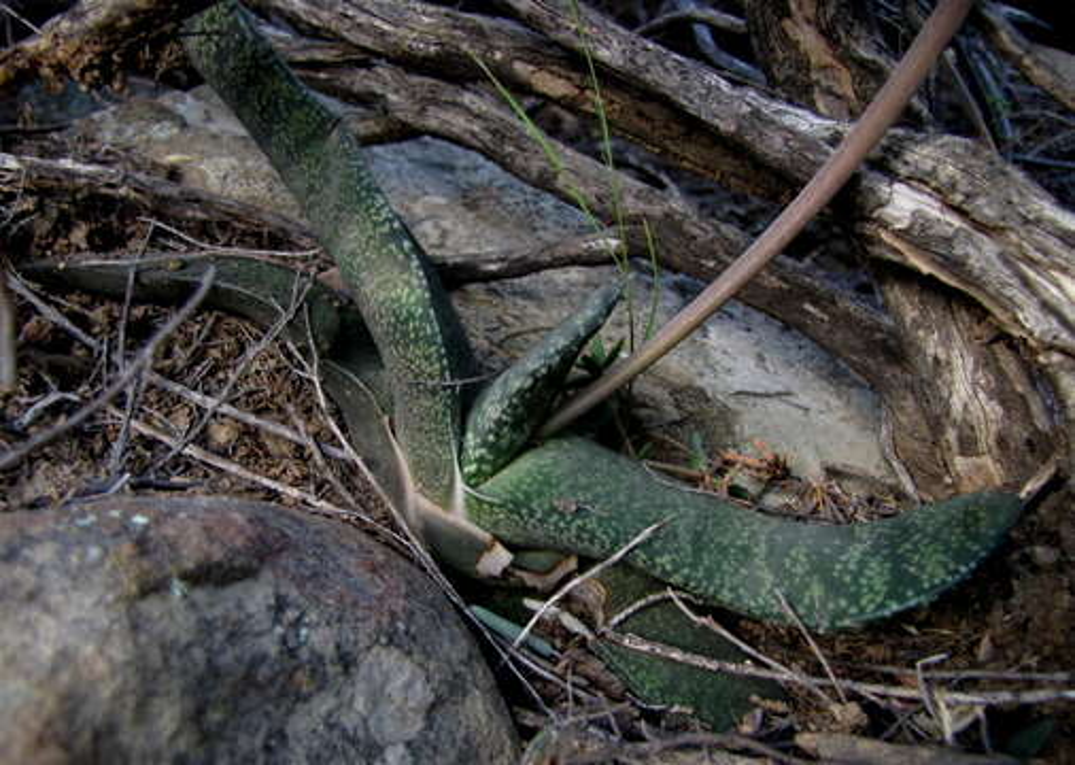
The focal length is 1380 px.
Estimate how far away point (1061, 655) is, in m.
0.304
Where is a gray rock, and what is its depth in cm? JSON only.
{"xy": [515, 313], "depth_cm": 40.4}
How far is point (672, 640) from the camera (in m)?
0.324
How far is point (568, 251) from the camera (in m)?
0.388
